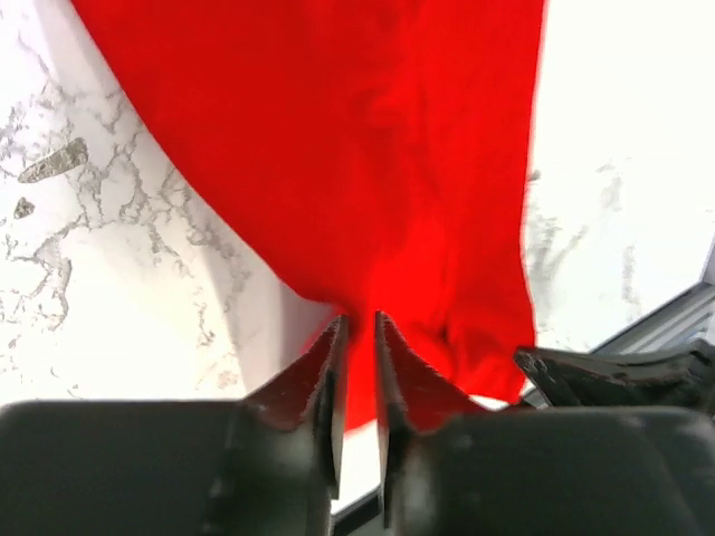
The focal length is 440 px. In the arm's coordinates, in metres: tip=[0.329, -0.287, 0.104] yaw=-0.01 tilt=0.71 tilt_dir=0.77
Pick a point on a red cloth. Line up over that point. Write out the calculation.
Red cloth: pixel (351, 131)
Where the gripper would land: (267, 247)
Error right in the picture: about 0.045 m
Error up in the picture: about 0.054 m
Picture right, in the arm's axes = (cos(yaw), sin(yaw)) = (cos(-0.01), sin(-0.01)) = (1.000, -0.010)
Picture up, in the arm's axes = (-sin(yaw), cos(yaw)) = (0.010, 1.000)
Move = error right * picture right + error up * picture up = 0.045 * (1.000, -0.010) + 0.054 * (0.010, 1.000) = (0.046, 0.054) m
Goal = tip + move = (0.329, -0.287) + (0.046, 0.054) = (0.375, -0.233) m
Length of the move = sqrt(0.046^2 + 0.054^2) = 0.071 m
Lined up before the move (within 0.02 m)? 0.071 >= 0.02, so no
